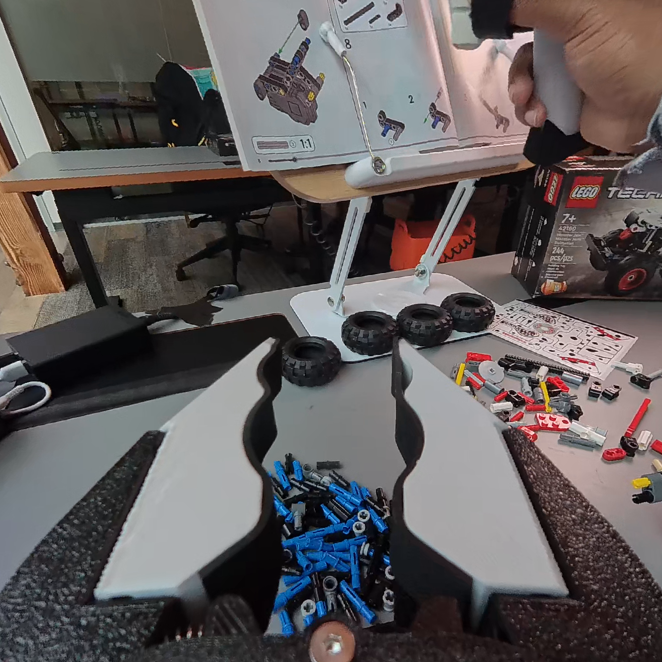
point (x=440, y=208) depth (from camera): 2.41 meters
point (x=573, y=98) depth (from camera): 0.27 meters
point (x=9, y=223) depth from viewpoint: 2.07 meters
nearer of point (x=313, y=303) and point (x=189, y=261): Point (x=313, y=303)
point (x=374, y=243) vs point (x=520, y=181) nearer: Point (x=520, y=181)
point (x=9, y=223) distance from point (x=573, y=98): 2.48 meters
